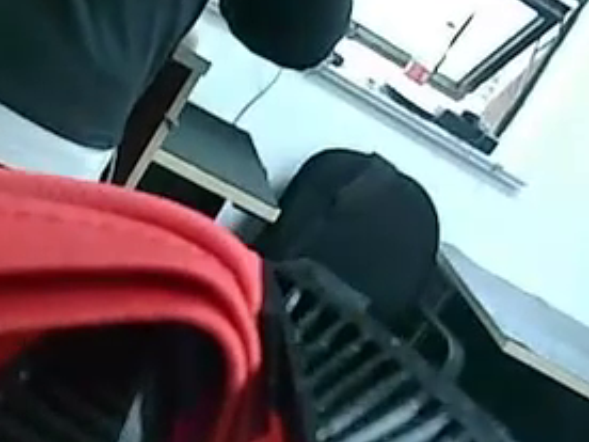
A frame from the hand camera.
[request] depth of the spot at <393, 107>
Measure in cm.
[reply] 259.4 centimetres
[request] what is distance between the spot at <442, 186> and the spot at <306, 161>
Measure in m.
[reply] 0.392 metres
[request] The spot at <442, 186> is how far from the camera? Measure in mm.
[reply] 2667 millimetres
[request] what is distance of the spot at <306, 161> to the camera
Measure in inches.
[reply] 102.0 inches
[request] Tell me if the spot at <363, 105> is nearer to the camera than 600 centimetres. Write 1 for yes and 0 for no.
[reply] 1
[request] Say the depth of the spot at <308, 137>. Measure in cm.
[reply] 260.1 centimetres
